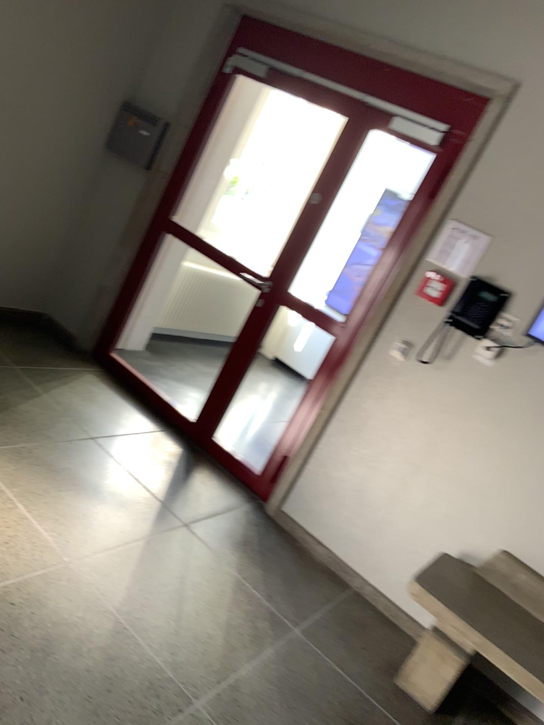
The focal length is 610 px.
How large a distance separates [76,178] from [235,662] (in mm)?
3104

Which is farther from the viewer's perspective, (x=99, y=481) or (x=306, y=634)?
(x=99, y=481)

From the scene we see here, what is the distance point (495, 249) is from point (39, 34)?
105 inches

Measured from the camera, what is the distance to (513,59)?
2791 millimetres

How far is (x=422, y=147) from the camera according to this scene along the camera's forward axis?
303cm

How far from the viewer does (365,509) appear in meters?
3.07

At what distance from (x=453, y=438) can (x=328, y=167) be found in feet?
5.21

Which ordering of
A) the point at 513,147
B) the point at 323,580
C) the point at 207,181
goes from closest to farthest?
the point at 513,147 → the point at 323,580 → the point at 207,181

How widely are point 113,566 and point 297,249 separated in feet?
6.28

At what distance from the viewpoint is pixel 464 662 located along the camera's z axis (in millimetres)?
2566

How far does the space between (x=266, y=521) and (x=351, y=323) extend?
1.15 metres

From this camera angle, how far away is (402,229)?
3072 mm

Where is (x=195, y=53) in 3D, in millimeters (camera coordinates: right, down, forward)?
(-486, -1916, 3785)

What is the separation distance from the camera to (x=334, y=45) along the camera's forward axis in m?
3.30

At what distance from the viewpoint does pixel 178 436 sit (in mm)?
3643

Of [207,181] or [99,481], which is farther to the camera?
[207,181]

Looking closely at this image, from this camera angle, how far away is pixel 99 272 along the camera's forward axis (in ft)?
13.7

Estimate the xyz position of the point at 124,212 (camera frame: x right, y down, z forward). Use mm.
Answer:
(-995, -991, 4055)

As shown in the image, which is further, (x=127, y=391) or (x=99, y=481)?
(x=127, y=391)

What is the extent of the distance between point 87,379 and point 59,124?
156 centimetres

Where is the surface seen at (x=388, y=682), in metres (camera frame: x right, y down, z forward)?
(0.47, 1.32, 2.48)

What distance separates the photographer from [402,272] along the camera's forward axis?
3.03 meters

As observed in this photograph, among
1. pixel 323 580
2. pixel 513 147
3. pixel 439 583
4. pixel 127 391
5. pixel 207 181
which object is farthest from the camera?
pixel 207 181
